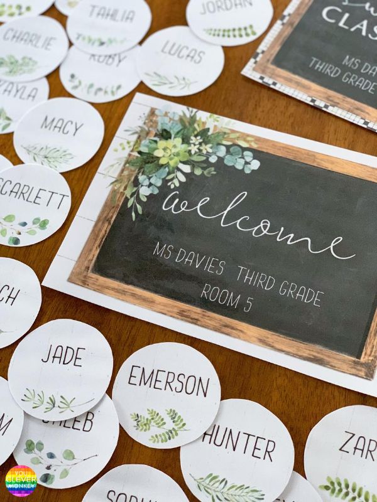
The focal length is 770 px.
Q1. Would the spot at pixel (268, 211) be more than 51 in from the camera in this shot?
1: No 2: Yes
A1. 1: No

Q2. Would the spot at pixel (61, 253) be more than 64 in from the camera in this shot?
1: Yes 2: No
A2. 2: No

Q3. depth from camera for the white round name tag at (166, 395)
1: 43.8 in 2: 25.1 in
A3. 2: 25.1 in

